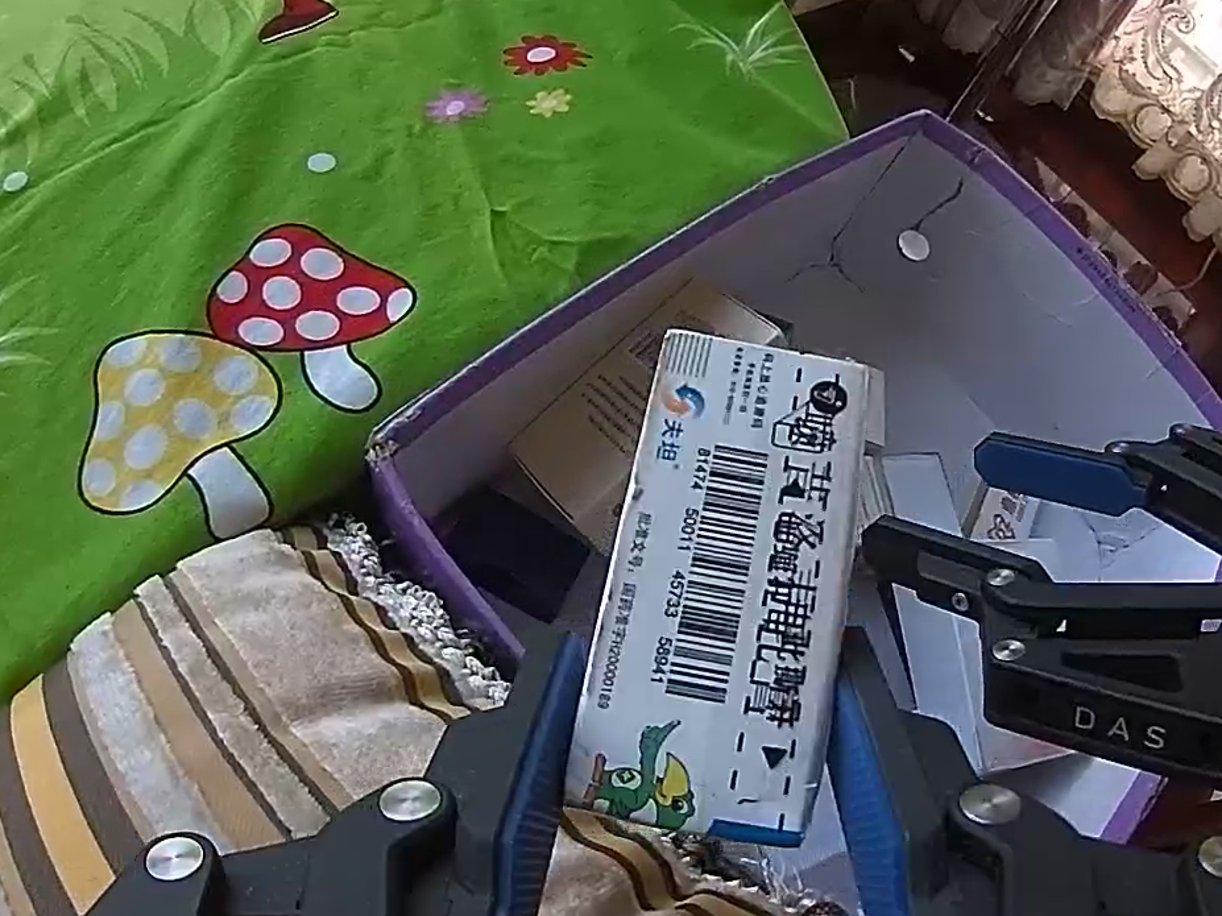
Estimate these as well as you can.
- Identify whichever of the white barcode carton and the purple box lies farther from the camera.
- the purple box
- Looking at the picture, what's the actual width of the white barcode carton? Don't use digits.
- thirty-two millimetres
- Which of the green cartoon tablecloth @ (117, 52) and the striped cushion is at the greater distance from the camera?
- the green cartoon tablecloth
